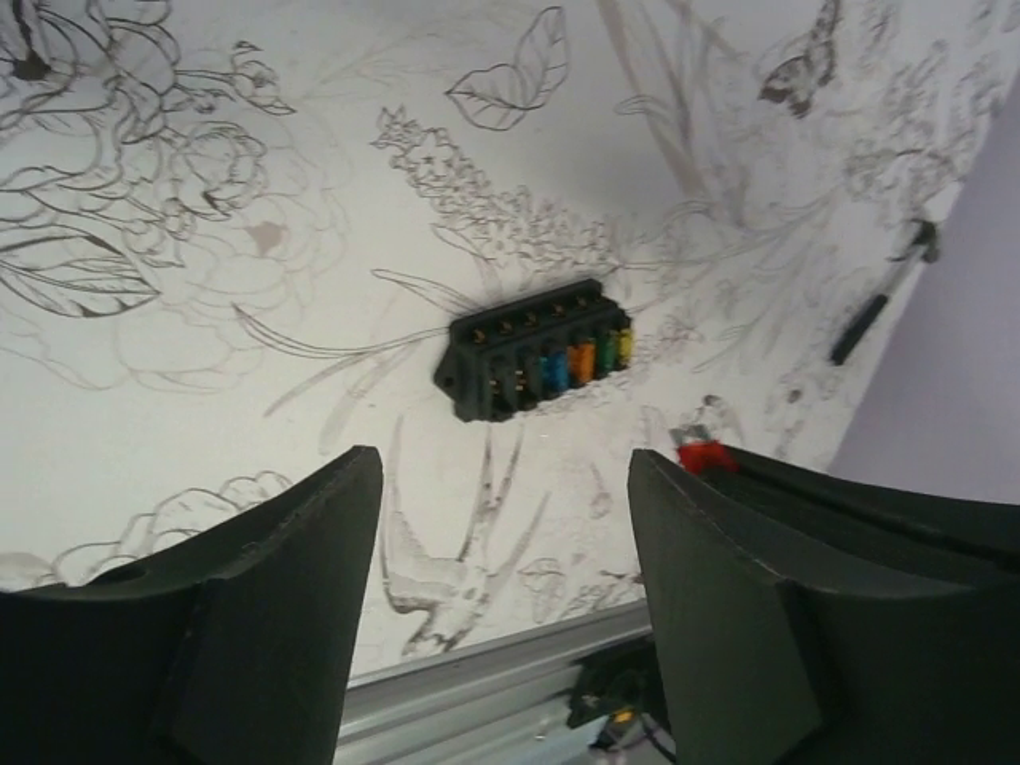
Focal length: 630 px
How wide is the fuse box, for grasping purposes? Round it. roughly 5 centimetres
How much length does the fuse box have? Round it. roughly 10 centimetres
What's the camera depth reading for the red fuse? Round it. roughly 21 centimetres
